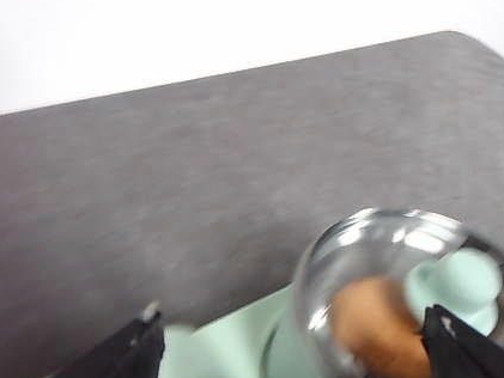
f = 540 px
The horizontal offset in the image from the tool tip to the mint-green knob at pixel x=462, y=280 is 8.2 centimetres to the right.
The lid at pixel x=375, y=242 lies roughly 21.9 centimetres from the fingertips.
Measured along the approach axis, the fingertips are short of the mint-green knob at pixel x=462, y=280 by 13.3 centimetres.
